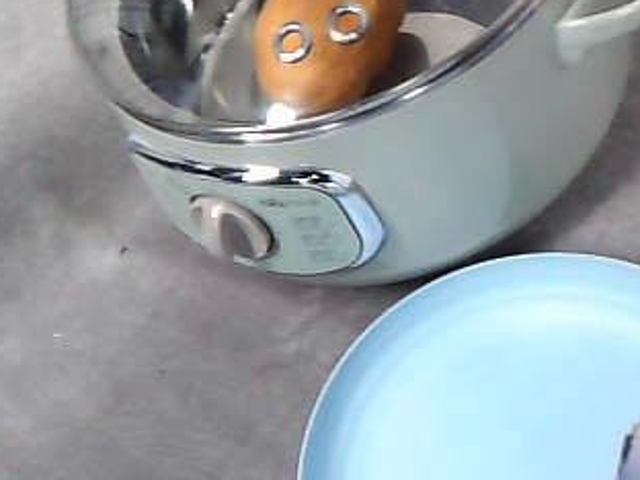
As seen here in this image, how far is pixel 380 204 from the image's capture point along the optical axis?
380 millimetres

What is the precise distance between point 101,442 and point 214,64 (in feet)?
0.68

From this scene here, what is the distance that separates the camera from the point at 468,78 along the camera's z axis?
1.130ft

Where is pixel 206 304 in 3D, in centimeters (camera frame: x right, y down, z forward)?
(-6.1, 3.5, 49.0)

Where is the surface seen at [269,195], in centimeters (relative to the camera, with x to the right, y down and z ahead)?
(-2.0, -1.8, 37.4)

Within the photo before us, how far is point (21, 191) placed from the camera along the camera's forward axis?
58.1 centimetres

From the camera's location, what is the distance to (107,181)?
561mm

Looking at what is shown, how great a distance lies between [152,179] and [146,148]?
21 mm

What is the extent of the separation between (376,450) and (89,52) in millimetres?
220

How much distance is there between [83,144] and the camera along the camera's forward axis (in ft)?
1.92

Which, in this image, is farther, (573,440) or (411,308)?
(411,308)

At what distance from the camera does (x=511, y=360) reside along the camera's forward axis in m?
0.41

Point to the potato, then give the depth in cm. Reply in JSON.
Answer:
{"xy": [329, 17], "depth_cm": 42.2}

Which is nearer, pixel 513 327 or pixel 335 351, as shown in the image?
pixel 513 327

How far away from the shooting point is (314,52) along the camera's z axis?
0.42 meters

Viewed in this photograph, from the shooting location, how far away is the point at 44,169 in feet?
1.92

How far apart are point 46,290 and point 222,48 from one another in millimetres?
172
